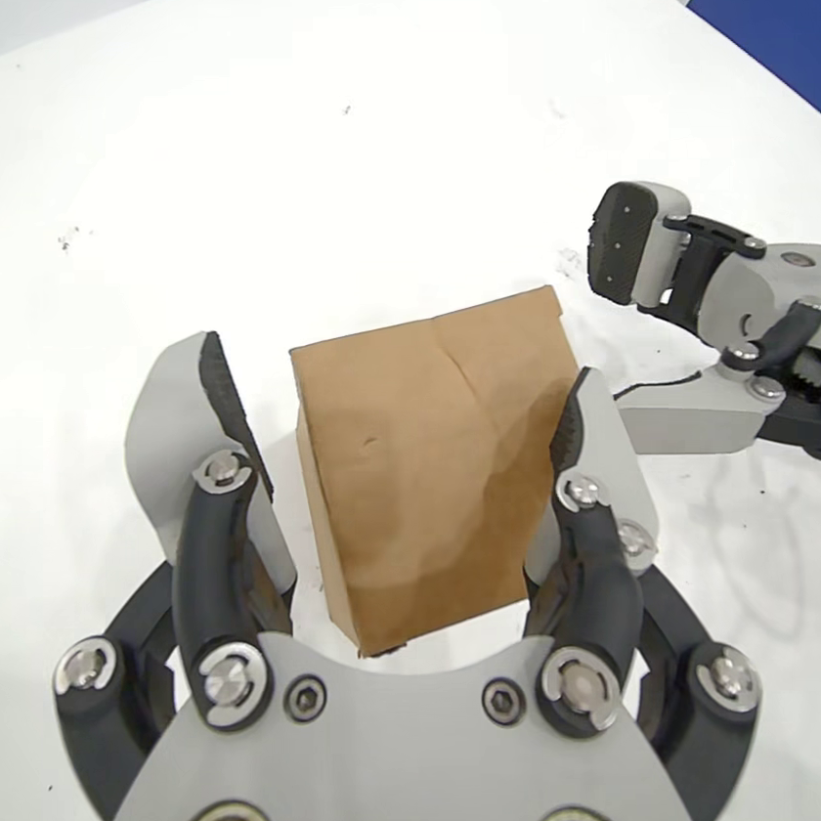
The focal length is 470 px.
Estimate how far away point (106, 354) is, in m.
0.20
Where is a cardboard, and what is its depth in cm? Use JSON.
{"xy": [424, 428], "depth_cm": 12.3}
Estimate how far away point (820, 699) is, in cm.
20.8
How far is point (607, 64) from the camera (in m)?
0.38
